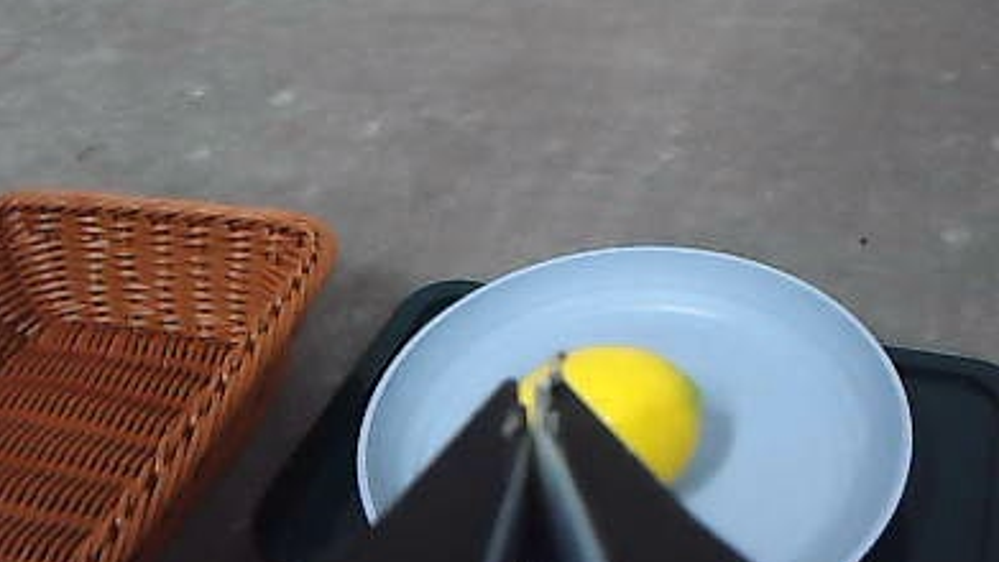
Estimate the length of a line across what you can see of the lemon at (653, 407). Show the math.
Real size ≈ 5.0 cm
Opposite edges: (591, 345), (694, 448)
Size in the image = √((694 − 591)² + (448 − 345)²) = 146 px
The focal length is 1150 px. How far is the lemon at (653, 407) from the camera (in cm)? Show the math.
Distance = focal length × real size ÷ size in the image = 1150 × 5.0 ÷ 146 = 39.4 cm
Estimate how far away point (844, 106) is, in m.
0.63
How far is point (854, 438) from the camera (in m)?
0.41
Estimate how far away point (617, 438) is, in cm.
11.3
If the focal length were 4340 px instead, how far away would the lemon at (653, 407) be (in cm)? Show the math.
Distance = focal length × real size ÷ size in the image = 4340 × 5.0 ÷ 146 = 148.6 cm
